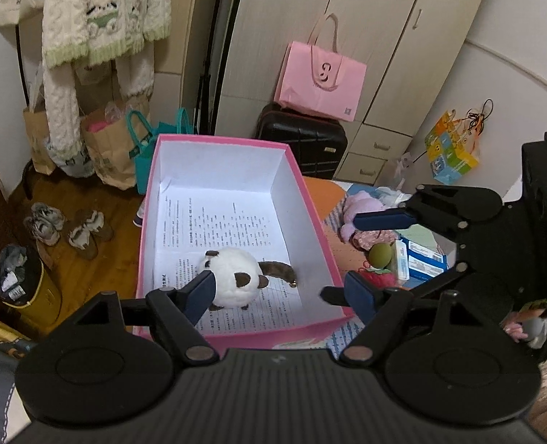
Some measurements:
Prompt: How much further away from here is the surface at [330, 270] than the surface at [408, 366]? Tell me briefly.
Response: That's about 24.1 centimeters.

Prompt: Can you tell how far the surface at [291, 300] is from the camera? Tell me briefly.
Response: About 36.2 centimeters from the camera.

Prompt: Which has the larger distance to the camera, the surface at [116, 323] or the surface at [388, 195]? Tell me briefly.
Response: The surface at [388, 195] is further.

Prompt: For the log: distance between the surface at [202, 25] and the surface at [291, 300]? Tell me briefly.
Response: Close to 117.0 centimeters.

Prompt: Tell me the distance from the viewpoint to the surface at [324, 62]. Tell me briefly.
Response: The depth is 87.1 centimeters.

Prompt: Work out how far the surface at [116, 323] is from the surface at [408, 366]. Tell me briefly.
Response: roughly 8.2 centimeters

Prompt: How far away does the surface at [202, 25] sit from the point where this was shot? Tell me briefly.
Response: 92.3 centimeters.

